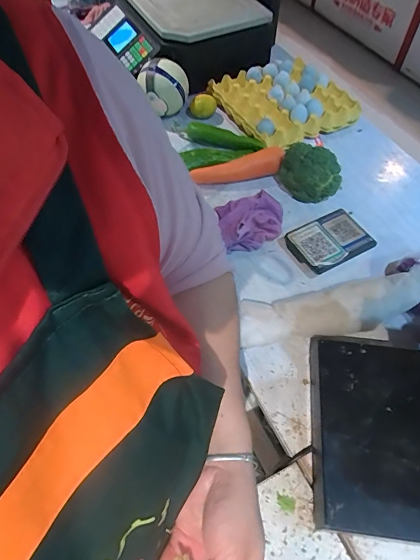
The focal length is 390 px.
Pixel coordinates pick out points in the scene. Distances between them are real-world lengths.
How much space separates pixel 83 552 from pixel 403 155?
96.1 cm

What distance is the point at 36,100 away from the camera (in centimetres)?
16.3

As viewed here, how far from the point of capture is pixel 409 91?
7.195ft

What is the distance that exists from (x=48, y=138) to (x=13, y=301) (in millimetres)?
73

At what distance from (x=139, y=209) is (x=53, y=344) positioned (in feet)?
0.25

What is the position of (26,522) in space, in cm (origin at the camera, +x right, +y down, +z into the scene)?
(-8.7, 11.4, 18.4)

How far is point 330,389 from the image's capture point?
536 mm

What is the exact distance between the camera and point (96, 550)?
225mm

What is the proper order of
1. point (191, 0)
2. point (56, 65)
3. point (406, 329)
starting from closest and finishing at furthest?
1. point (56, 65)
2. point (406, 329)
3. point (191, 0)

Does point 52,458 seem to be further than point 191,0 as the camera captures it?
No

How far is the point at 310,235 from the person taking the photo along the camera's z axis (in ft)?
2.36

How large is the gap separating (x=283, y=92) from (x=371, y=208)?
14.89 inches

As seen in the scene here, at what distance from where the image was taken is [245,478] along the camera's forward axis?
0.32 meters

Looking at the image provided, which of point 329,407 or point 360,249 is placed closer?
point 329,407

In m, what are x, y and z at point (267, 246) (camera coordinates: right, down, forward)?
(0.112, -0.065, 0.753)

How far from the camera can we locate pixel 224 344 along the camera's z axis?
37.1cm

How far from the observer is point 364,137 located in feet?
3.02

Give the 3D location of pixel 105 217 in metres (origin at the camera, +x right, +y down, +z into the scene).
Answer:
(-0.049, -0.030, 0.183)

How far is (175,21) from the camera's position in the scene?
99.0 cm

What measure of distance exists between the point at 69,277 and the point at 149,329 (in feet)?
0.18

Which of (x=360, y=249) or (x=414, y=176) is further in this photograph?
(x=414, y=176)

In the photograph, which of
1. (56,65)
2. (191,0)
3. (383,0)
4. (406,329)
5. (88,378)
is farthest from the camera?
(383,0)

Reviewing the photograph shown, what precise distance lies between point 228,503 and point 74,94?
293 millimetres
